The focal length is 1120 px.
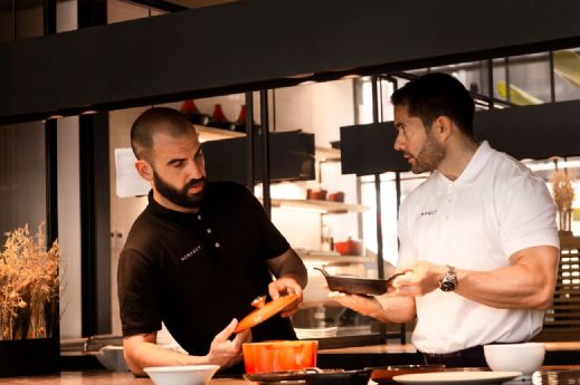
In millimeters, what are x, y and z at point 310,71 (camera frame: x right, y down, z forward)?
(47, -280, 2593)

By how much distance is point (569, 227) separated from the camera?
6962 mm

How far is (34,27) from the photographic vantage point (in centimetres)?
722

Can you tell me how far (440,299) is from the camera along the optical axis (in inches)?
125

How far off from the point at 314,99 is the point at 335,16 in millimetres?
7313

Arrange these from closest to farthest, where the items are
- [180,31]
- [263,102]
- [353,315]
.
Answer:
[180,31] < [263,102] < [353,315]

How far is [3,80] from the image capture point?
3.21m

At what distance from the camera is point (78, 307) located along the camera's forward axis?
287 inches

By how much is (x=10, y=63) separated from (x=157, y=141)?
47cm

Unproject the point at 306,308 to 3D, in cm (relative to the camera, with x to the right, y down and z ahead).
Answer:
(13, 91, 879)

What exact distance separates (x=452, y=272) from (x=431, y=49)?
24.7 inches

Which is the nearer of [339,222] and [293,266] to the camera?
[293,266]

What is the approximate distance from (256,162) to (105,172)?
1237 mm

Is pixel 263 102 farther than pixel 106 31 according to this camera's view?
Yes

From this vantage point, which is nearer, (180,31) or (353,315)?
(180,31)

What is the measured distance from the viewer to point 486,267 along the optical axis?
3.13 meters

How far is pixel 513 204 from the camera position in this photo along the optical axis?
305cm

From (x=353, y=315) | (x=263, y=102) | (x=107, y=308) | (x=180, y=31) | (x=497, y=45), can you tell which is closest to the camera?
(x=497, y=45)

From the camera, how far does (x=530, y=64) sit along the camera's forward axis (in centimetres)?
819

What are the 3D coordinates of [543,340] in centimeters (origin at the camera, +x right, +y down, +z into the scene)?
(145, 85, 636)

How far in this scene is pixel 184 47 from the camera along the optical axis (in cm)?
281

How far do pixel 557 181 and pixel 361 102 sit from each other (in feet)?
11.2

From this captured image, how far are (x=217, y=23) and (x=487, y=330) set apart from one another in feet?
3.71
